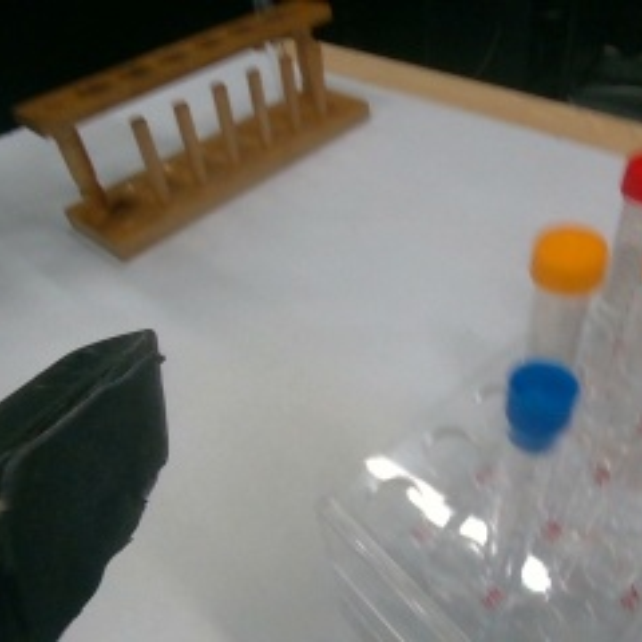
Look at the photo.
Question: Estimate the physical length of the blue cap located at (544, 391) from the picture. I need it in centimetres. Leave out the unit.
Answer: 2.1

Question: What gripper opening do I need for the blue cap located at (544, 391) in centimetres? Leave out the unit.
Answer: 1.4

